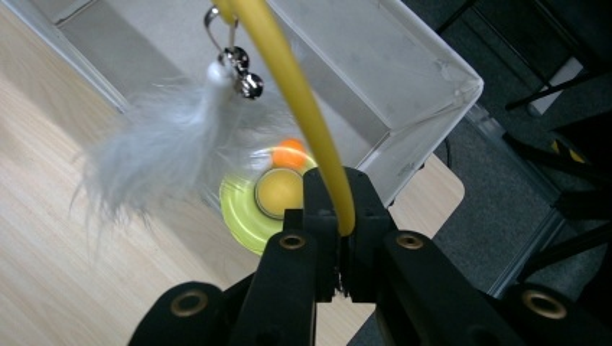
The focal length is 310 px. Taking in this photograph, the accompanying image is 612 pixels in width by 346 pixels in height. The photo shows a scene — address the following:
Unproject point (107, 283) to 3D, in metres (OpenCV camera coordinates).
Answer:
(-0.262, 0.147, 0.413)

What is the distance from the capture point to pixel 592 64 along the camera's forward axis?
0.942 meters

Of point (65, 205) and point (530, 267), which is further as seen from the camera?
point (530, 267)

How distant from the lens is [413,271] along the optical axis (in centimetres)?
6.2

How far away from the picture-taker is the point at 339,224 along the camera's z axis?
3.20 inches

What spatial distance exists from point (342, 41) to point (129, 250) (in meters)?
0.411

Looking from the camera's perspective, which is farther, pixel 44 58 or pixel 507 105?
pixel 507 105

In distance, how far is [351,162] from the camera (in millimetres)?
482

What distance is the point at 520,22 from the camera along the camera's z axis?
1.334m

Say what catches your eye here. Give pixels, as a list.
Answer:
- white feather (155,147)

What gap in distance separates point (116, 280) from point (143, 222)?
82 mm

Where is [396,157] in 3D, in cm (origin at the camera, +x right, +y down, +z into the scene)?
(10.9, -1.8, 37.8)

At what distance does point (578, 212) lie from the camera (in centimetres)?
116.2

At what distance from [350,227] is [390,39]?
0.348 meters

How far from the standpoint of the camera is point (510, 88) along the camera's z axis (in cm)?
127.5

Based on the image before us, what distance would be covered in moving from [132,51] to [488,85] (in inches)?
50.88

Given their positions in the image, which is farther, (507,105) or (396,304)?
(507,105)

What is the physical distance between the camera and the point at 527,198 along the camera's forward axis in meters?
1.222
